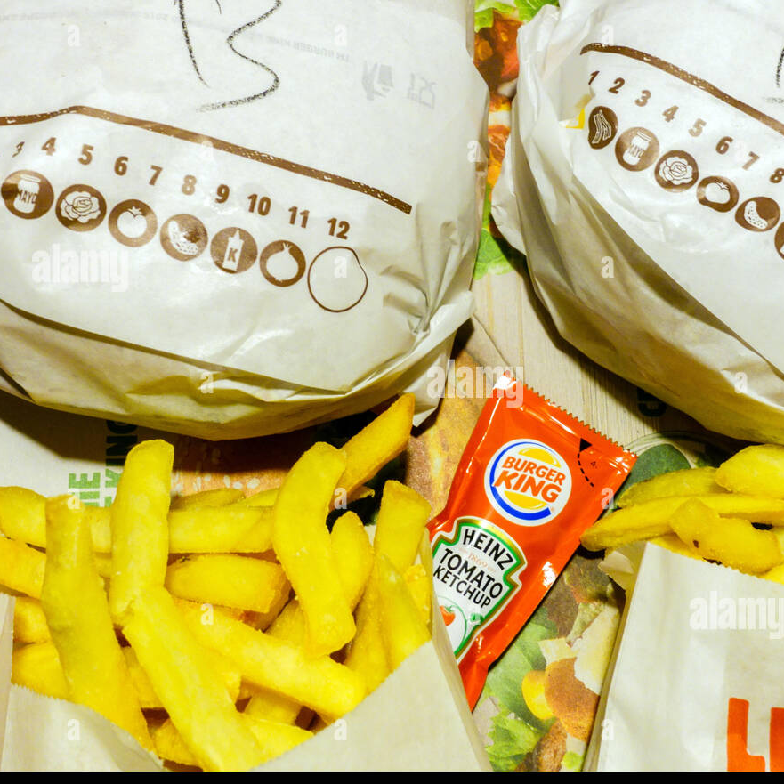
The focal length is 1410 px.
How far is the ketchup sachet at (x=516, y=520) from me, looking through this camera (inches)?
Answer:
Close to 15.8 in.
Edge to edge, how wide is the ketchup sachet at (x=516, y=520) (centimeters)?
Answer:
Something like 3.9 cm.
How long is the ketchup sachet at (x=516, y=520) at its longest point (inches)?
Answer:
Roughly 3.4 in at its longest.
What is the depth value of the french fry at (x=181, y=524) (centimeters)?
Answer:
Roughly 33.3 cm.
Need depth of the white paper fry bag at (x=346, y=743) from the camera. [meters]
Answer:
Roughly 0.306 m.
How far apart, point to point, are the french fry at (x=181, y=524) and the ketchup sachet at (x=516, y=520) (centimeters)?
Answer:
10.6 cm or so.
